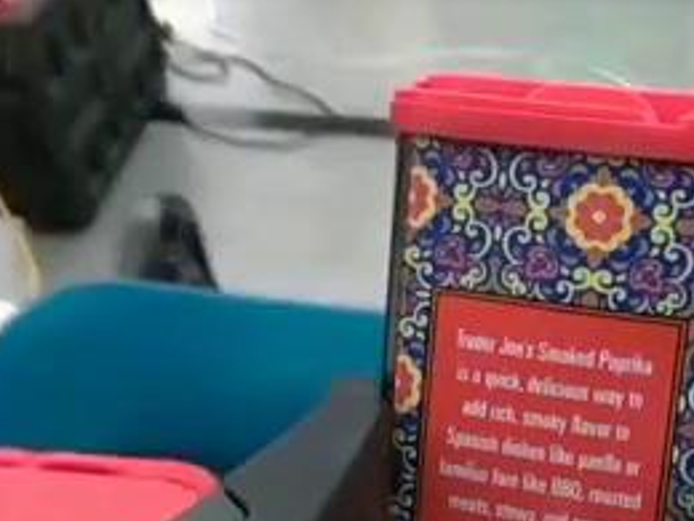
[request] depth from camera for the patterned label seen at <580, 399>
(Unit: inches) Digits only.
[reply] 3.7
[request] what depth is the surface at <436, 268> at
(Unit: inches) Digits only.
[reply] 3.8
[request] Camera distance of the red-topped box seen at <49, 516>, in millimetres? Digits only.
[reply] 129
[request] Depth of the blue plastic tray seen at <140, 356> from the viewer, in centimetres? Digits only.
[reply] 20.0
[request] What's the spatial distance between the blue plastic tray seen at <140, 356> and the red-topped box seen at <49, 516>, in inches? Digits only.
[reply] 2.8
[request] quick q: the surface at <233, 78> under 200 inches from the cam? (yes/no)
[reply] Yes
